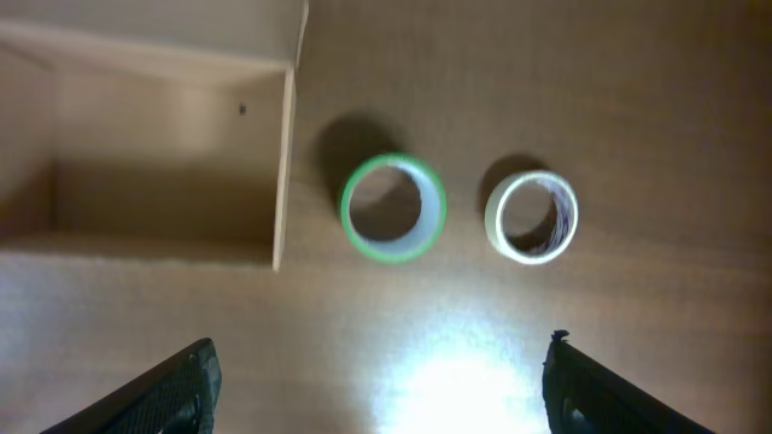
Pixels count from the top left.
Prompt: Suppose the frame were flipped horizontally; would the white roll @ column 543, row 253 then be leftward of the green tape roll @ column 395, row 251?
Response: yes

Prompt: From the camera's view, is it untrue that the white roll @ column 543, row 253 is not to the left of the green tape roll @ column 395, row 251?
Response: no

